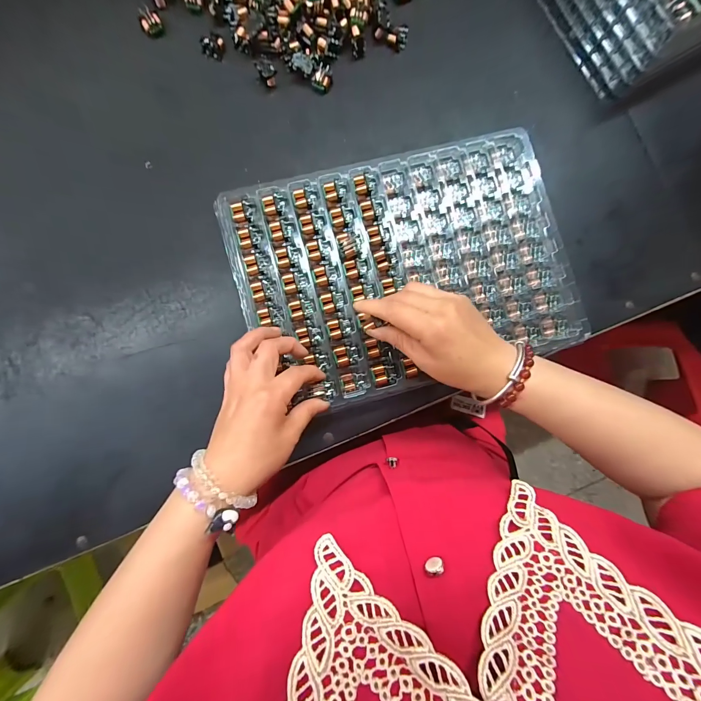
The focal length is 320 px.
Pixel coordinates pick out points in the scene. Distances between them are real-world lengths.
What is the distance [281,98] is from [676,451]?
0.50 meters

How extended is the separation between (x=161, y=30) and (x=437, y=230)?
382 millimetres

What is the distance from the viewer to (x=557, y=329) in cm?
34.1

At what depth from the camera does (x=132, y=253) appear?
0.34 metres

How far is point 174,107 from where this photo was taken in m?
0.36

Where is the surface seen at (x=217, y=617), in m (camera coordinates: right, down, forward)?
(-0.077, 0.153, 0.183)

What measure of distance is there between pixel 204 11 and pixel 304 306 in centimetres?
36.1

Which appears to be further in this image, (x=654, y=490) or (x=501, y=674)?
(x=654, y=490)

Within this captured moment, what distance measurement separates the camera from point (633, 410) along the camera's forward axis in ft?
0.83

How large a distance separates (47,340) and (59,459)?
12.3cm

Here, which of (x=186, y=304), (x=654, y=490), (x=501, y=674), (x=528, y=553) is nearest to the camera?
(x=501, y=674)

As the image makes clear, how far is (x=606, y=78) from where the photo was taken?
1.240 feet

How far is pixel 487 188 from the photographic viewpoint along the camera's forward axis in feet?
1.15

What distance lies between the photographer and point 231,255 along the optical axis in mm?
320

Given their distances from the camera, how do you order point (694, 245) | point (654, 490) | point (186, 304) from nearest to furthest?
1. point (654, 490)
2. point (186, 304)
3. point (694, 245)

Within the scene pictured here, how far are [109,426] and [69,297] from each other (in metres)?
0.14

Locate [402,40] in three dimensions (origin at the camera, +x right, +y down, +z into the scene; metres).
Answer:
(0.060, -0.359, 0.368)

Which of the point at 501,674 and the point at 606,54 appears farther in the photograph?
the point at 606,54

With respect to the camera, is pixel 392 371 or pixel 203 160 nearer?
pixel 392 371

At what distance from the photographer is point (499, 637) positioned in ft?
0.51

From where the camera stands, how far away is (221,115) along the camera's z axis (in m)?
0.36

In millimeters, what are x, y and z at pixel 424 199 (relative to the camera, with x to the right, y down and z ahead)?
(80, -164, 346)

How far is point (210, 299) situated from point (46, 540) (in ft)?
0.94
